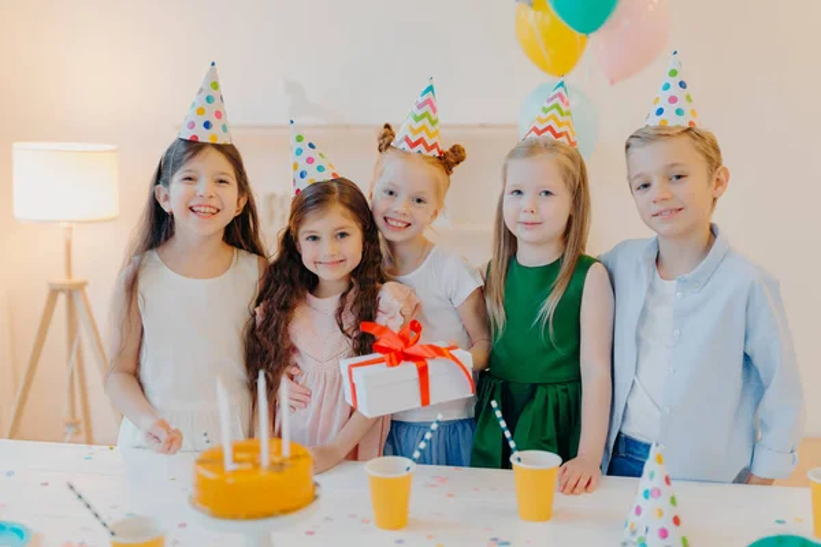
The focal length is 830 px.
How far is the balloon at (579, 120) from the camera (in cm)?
285.5
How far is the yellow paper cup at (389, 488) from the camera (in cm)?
129.2
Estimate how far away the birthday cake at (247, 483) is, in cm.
100.2
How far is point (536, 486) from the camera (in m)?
1.321
